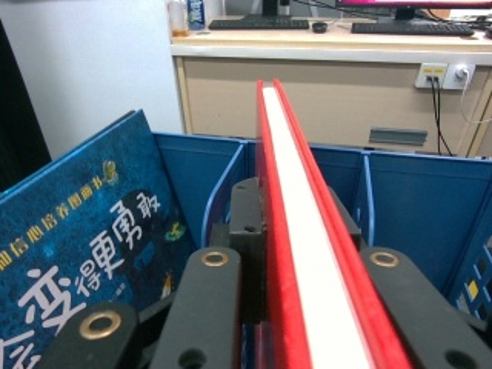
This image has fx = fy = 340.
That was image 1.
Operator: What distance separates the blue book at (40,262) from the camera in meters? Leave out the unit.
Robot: 0.165
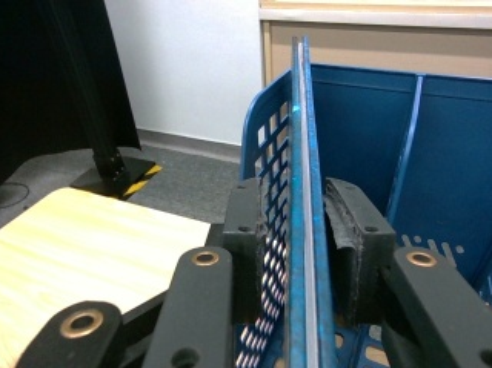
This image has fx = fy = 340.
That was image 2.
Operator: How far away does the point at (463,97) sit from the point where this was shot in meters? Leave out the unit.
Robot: 0.199
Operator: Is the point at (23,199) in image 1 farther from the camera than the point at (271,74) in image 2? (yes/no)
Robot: no
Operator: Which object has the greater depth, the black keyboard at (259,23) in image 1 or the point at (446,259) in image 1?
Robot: black keyboard at (259,23) in image 1
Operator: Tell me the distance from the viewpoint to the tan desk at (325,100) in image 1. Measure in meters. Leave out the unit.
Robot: 1.311
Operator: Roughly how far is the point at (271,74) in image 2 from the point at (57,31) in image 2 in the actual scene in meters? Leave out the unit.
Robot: 0.830
